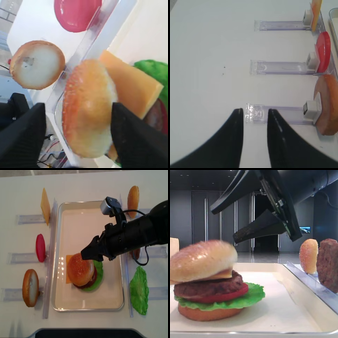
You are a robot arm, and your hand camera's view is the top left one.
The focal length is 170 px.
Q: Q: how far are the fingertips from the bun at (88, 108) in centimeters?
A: Approx. 0.8cm.
